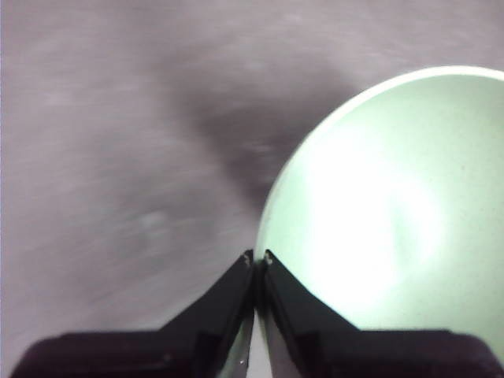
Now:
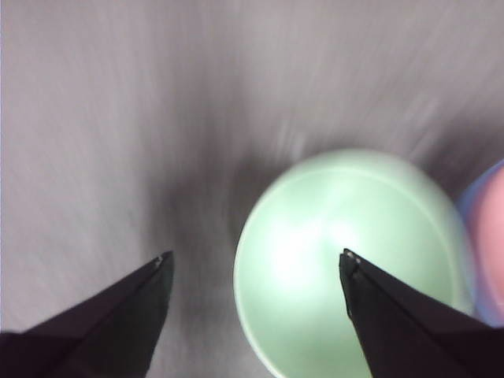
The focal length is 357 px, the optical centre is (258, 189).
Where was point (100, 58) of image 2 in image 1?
out of view
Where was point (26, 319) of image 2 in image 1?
out of view
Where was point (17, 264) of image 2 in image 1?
out of view
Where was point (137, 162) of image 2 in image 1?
[4, 283]
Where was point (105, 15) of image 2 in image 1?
out of view
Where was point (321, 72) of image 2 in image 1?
[157, 142]
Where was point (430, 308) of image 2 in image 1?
on the gripper
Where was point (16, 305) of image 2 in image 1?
out of view
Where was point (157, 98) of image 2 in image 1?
[9, 216]
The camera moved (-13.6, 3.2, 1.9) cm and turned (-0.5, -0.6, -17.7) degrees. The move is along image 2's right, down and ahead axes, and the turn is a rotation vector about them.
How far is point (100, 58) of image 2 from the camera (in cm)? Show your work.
In image 1: out of view, so can't triangulate
Depth by eye ~ 32.3 cm
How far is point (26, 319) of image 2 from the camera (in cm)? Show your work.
In image 1: out of view, so can't triangulate
Depth by eye ~ 27.2 cm
